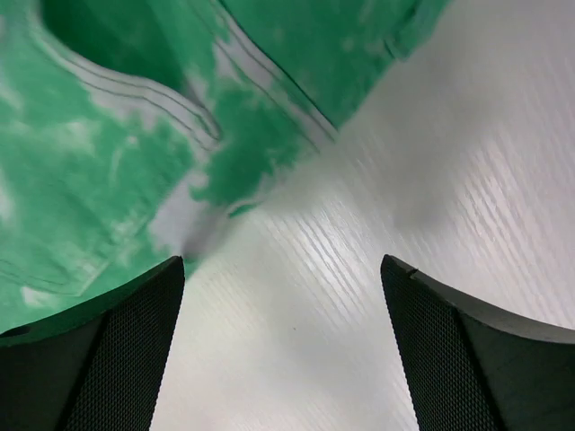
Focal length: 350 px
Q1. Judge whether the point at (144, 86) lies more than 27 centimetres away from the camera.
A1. No

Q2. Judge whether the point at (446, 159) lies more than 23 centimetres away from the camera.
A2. No

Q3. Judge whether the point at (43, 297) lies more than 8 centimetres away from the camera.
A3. Yes

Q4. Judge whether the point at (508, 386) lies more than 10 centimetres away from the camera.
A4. No

